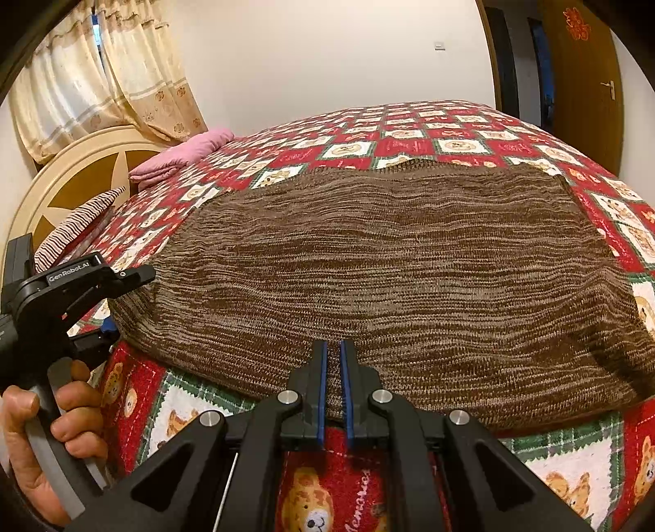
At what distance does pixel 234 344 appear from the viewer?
13.2 cm

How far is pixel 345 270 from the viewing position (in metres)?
0.15

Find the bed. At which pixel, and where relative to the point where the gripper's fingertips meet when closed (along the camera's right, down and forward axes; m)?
(180, 405), offset (-0.090, 0.038, -0.011)

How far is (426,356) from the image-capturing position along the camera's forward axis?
0.10 m

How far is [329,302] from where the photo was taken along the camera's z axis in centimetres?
13.9

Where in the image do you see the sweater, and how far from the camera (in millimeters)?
(389,262), 144 millimeters

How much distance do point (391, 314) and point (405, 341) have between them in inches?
0.67

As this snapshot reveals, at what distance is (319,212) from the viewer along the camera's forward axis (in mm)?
200

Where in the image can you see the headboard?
[74,172]

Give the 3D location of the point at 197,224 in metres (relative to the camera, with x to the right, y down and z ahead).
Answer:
(-0.149, -0.065, 0.252)

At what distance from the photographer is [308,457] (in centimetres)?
9.0

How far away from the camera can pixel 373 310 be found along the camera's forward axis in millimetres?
127

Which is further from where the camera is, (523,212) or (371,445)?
(523,212)

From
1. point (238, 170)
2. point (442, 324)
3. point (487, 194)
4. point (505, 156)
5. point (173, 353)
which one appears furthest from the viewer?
point (238, 170)

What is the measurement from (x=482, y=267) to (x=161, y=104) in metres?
2.08

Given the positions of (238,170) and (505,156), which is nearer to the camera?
(505,156)

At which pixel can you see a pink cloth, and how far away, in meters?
[180, 158], 0.967 meters

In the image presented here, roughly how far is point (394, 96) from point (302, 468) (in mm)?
2134

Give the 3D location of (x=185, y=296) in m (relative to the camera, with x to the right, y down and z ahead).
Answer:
(-0.111, 0.012, 0.172)

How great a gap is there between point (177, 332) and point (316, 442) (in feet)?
0.43

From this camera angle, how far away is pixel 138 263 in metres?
0.30
